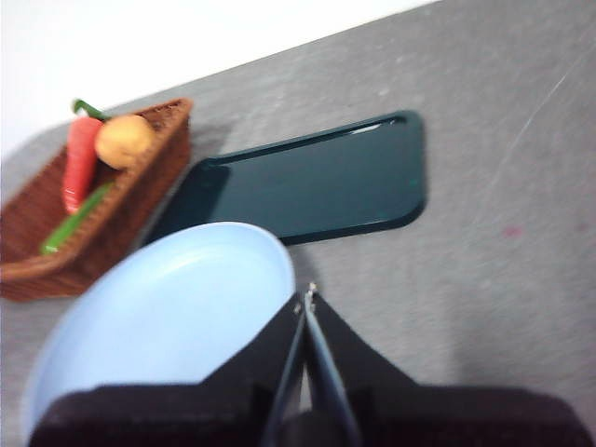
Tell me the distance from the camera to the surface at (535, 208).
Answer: Its depth is about 27.4 cm.
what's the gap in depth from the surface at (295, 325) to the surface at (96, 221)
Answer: by 24.3 cm
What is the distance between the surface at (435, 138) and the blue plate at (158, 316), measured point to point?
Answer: ~27.6 cm
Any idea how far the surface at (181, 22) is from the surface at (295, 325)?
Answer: About 75.9 cm apart.
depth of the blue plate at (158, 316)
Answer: Looks like 32.6 cm.
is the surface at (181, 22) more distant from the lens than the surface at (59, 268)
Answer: Yes
